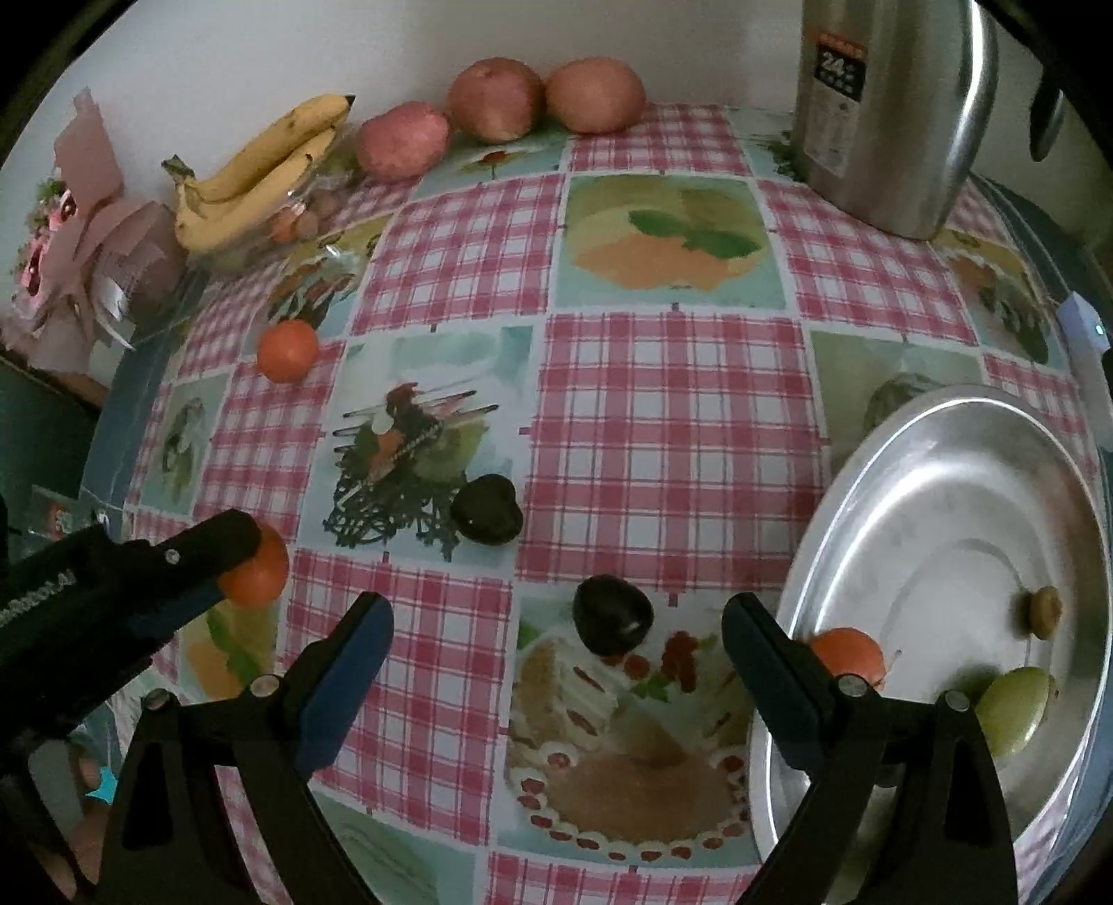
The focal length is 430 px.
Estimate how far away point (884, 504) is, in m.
0.130
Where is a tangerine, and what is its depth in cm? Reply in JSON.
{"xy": [844, 655], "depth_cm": 10.3}
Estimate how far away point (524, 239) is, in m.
0.211
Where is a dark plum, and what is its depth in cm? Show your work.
Position in the image: (613, 613)
Edges: (573, 596), (645, 638)
Span in the image = sqrt((645 - 573)^2 + (638 - 596)^2) = 83 px
Actual span: about 2.7 cm
Distance = focal length * actual span / span in the image = 430 * 2.7 / 83 = 14.0 cm
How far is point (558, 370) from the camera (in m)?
0.183
